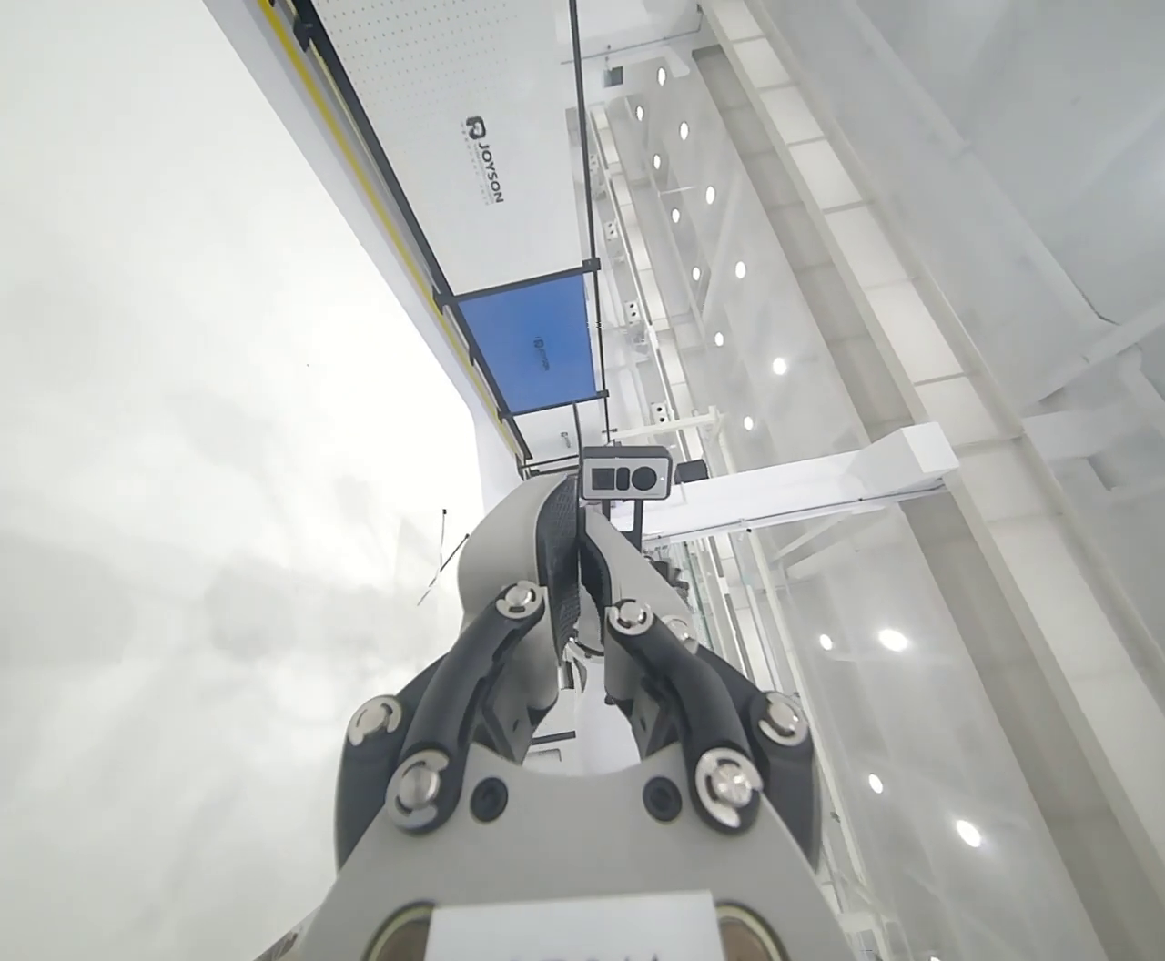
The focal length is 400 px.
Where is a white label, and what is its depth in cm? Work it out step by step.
Position in the image: (637, 925)
Opposite edges: (430, 926), (717, 926)
Size in pixels = 717 − 430 = 287 px
True size ≈ 3.3 cm
Depth = focal length × true size / size in pixels = 400 × 3.3 / 287 = 4.6 cm
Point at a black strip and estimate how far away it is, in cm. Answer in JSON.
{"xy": [317, 38], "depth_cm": 151.6}
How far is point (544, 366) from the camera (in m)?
3.245
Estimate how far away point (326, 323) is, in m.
0.358
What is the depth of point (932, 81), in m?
2.817
